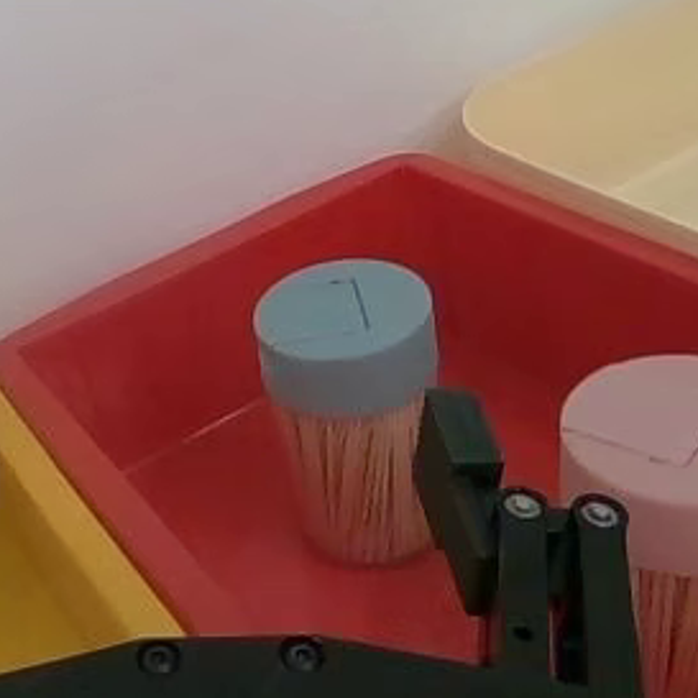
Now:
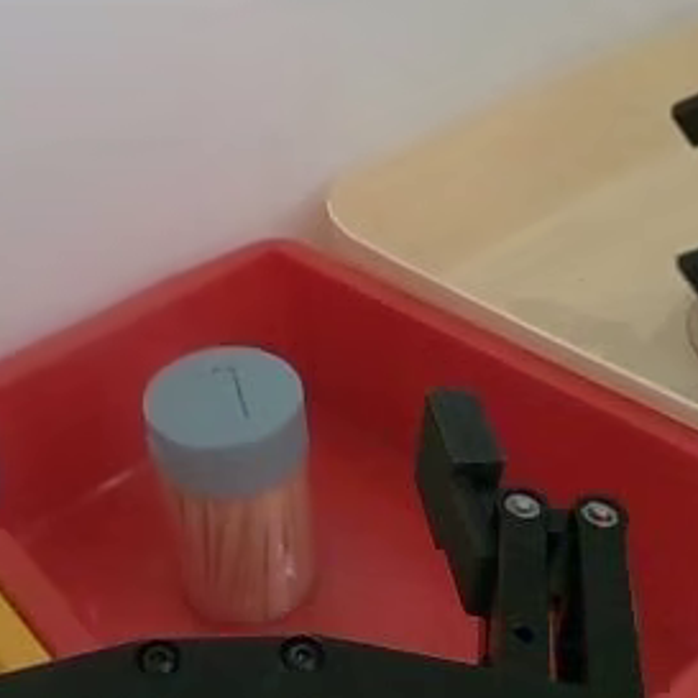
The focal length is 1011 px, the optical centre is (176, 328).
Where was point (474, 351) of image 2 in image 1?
[633, 259]
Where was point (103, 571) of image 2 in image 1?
[217, 504]
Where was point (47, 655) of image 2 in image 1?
[143, 577]
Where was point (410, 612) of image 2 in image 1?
hidden
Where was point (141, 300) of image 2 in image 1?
[258, 218]
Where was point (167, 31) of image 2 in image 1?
out of view
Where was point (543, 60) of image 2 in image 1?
out of view
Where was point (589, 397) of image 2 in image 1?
out of view
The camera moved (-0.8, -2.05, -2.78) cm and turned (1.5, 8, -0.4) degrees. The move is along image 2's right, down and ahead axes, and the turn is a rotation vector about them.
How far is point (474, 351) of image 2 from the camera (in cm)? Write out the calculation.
Same point in image 1: (633, 259)
Lens distortion: small
With the camera's turn undone = (633, 259) rotated by (-1.5, -8, 0.4) degrees = (472, 291)
Shift in y = 291 - 351 = -60 px
Pixels from centre = 291 - 328 = -37 px
Depth = (focal length × move down - pixels from centre × move ahead) / shift = (1011 × (-2.05) - (-37) × (-2.78)) / (-60) = (-2072.55 - 102.86) / (-60) = -2175.41 / (-60) = 36.3 cm
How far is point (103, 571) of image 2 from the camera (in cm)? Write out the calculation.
Same point in image 1: (217, 504)
Lens distortion: small
With the camera's turn undone = (217, 504) rotated by (-1.5, -8, 0.4) degrees = (74, 532)
Shift in y = 532 - 571 = -39 px
Pixels from centre = 532 - 328 = 204 px
Depth = (focal length × move down - pixels from centre × move ahead) / shift = (1011 × (-2.05) - 204 × (-2.78)) / (-39) = (-2072.55 - (-567.12)) / (-39) = -1505.43 / (-39) = 38.6 cm
